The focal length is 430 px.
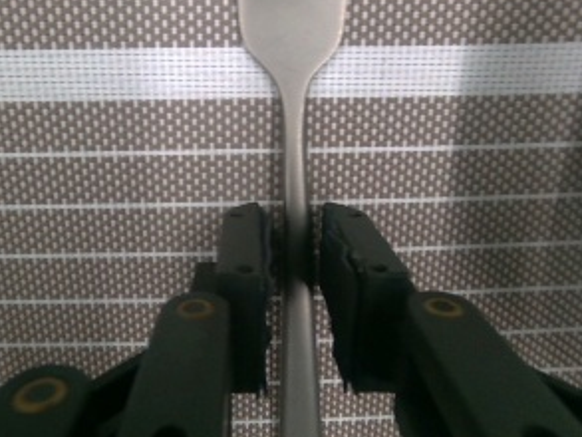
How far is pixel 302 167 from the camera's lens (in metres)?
0.103

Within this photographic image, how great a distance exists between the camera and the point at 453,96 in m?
0.104

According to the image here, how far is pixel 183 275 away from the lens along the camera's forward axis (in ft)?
0.361

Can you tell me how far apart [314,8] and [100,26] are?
4.7 cm

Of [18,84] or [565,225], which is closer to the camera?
[18,84]

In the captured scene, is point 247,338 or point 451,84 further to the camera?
point 451,84

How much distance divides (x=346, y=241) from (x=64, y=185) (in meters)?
0.069

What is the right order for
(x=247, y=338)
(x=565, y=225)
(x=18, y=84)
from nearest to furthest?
(x=247, y=338) < (x=18, y=84) < (x=565, y=225)

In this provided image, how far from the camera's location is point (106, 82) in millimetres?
94

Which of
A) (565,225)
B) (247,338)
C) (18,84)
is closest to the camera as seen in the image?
(247,338)

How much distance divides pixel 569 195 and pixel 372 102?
5.6 cm

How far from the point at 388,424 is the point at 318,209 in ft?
0.229

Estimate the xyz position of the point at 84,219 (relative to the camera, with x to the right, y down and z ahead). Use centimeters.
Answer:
(-5.1, 0.0, 10.3)

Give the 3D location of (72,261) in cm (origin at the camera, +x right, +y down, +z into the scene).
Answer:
(-5.6, 1.1, 10.6)

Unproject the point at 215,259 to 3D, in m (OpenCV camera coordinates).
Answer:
(-0.019, 0.010, 0.109)

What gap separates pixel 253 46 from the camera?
0.095m

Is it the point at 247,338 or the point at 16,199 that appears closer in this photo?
the point at 247,338

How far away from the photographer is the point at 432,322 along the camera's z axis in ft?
0.208

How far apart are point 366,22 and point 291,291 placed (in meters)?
0.062

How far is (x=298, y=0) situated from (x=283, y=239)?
52 millimetres

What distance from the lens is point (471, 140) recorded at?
0.108 meters

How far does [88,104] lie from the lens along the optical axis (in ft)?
0.313

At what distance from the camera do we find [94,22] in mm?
90
